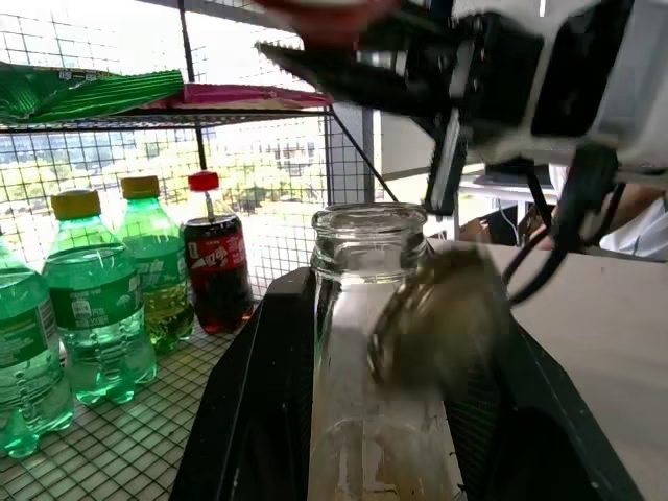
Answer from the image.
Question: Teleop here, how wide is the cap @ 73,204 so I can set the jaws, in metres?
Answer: I'd say 0.019m.

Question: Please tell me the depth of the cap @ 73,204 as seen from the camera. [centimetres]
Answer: Roughly 28.4cm.

